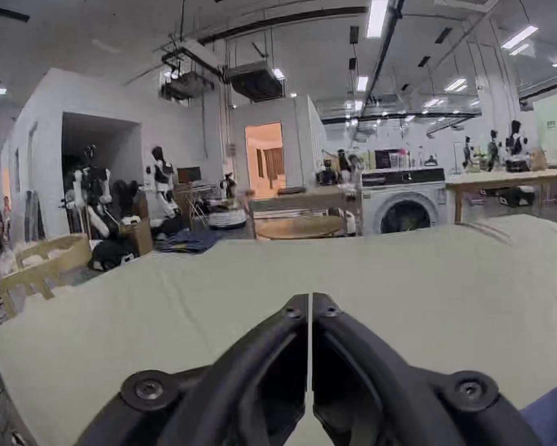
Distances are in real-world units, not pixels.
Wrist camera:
> Distance of the spot at <216, 20> relative to the spot at <345, 65>?
The straight-line distance between the spot at <345, 65> and the spot at <216, 20> is 18.0 ft.
> How far is the spot at <216, 20> from me, looking through this camera?
The depth of the spot at <216, 20> is 12.7 ft.
> Does the spot at <345, 65> lie farther from the camera than the spot at <173, 158>?
yes
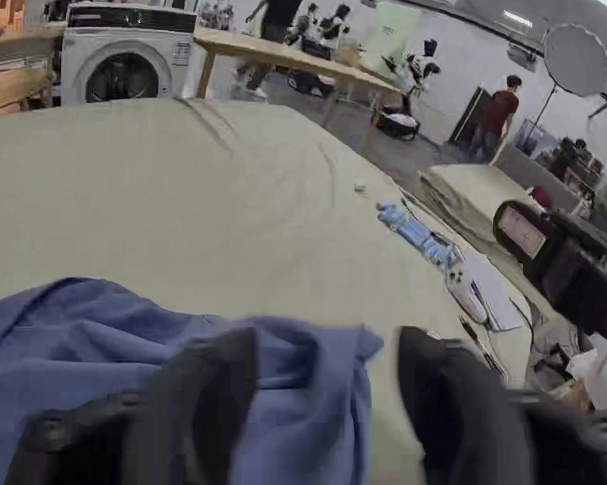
> Distance of the spot at <301, 198> relative to the spot at <172, 217>?
The straight-line distance between the spot at <172, 217> and the spot at <301, 198> is 0.9 ft.
> How far is the spot at <240, 46> from me, looking through this camera?
The depth of the spot at <240, 46> is 3.4 ft.
> Does the spot at <172, 217> lie farther from the camera than the spot at <408, 155>?
no
